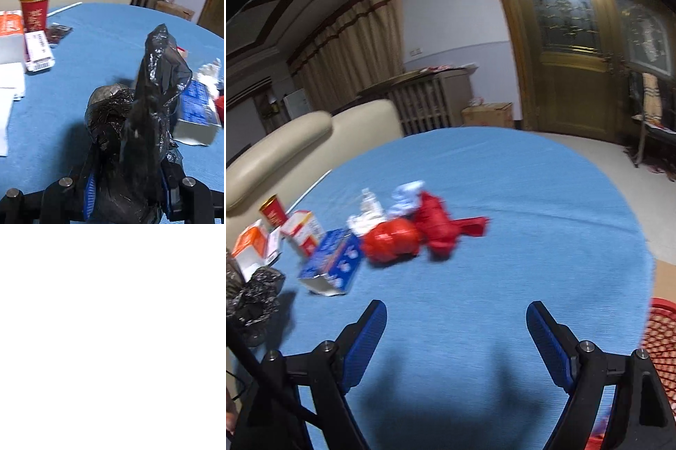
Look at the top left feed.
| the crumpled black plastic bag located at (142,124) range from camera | 9.0 centimeters |
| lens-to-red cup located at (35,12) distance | 30.4 centimeters |
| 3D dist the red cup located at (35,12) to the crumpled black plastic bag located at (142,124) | 35.1 centimeters |
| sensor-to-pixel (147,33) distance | 43.2 centimeters |
